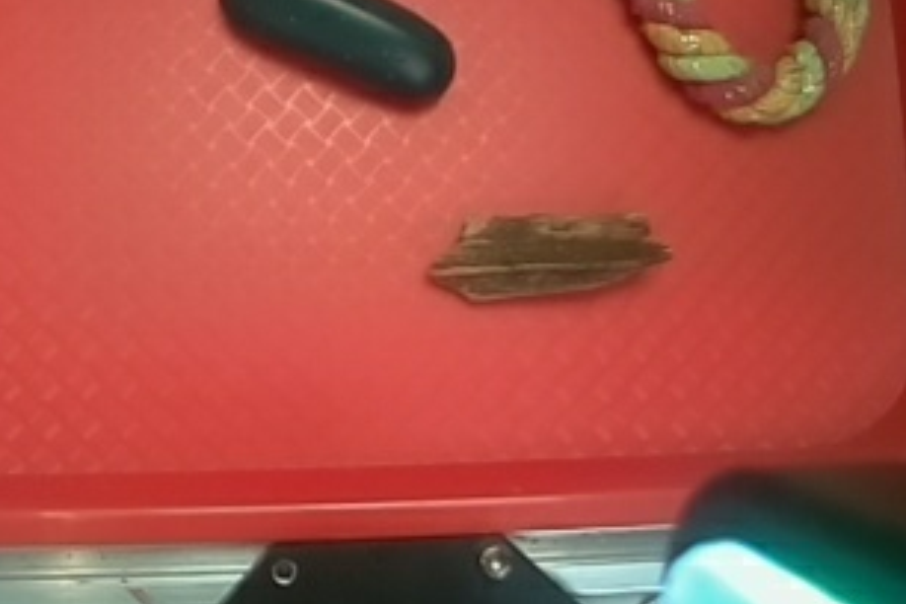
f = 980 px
How long do you think the wood chip at pixel (546, 256) is in millimeters?
Answer:
70 mm
Width of the wood chip at pixel (546, 256) please. (in millimeters)
Answer:
23 mm
Can you tell how far the wood chip at pixel (546, 256) is from the camera in millimeters?
Answer:
289 mm
